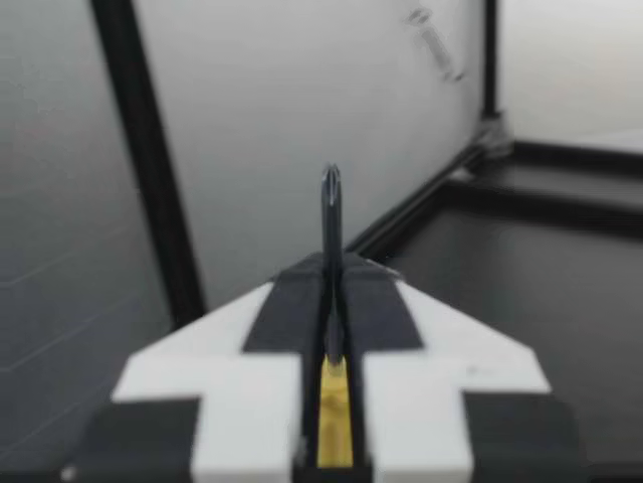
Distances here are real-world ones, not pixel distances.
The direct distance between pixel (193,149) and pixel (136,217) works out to 2.3 in.
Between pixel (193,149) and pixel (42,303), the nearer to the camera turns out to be pixel (42,303).
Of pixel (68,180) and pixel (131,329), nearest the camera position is pixel (68,180).
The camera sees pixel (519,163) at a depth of 32.1 in.
